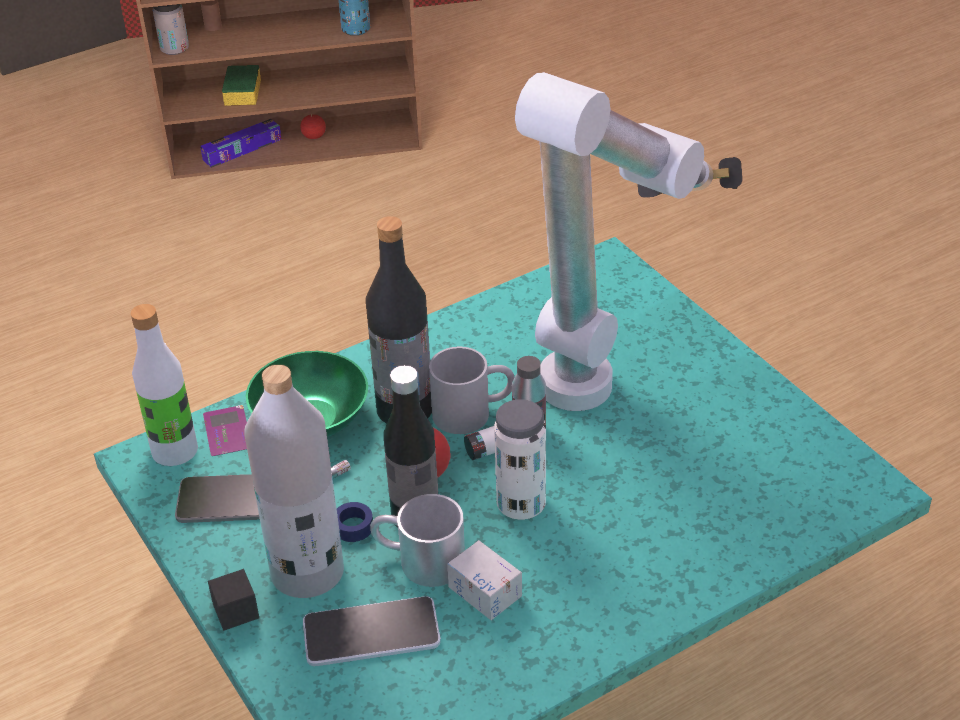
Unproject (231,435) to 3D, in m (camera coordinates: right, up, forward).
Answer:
(-0.326, -0.099, 1.950)

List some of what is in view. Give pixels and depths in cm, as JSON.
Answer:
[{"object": "box", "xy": [484, 580], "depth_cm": 169.6}, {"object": "card", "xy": [226, 430], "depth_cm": 195.7}]

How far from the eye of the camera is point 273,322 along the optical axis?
3090 mm

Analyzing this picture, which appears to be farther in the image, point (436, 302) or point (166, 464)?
point (436, 302)

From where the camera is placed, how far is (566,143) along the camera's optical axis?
1659 millimetres

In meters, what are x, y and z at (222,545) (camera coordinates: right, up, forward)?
(-0.312, -0.225, 1.805)

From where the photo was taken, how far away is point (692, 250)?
3.236 meters

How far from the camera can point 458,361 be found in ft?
6.408

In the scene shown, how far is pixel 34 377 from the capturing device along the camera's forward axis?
298.0cm

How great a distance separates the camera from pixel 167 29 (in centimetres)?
328.8

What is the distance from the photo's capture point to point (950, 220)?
3292mm

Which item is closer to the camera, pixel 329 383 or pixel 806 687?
pixel 329 383

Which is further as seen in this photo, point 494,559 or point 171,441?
point 171,441

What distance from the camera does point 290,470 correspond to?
160.2 cm

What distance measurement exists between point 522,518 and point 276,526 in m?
0.317

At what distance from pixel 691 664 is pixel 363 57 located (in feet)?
5.940

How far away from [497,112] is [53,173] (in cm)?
108.1

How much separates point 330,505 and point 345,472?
217 millimetres
